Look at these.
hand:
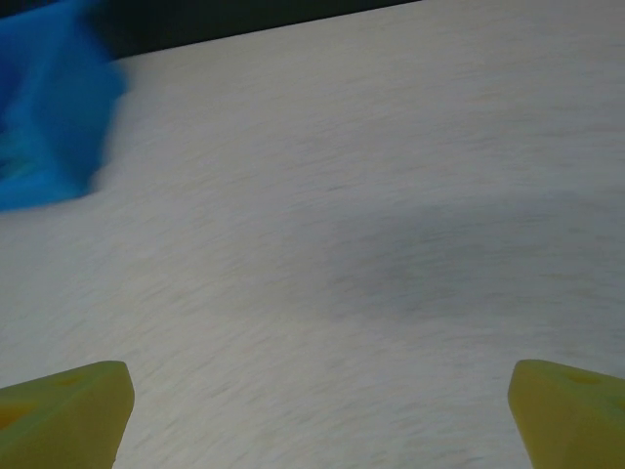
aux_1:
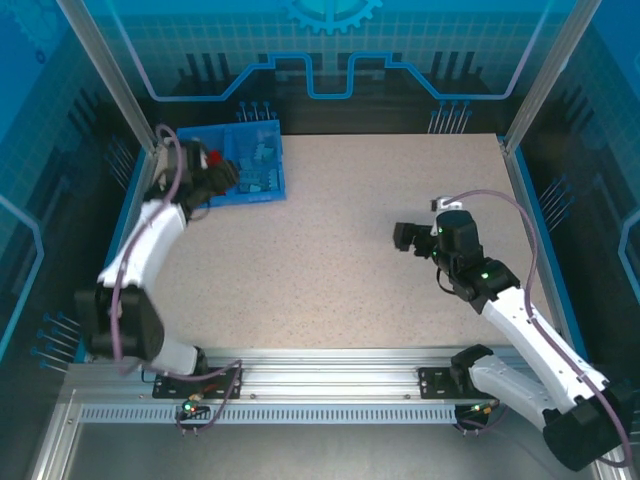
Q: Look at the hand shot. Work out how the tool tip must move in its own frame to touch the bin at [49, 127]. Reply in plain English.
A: I can touch the bin at [49, 127] with my fingertips by moving 0.279m left, 0.001m up and 0.336m forward.
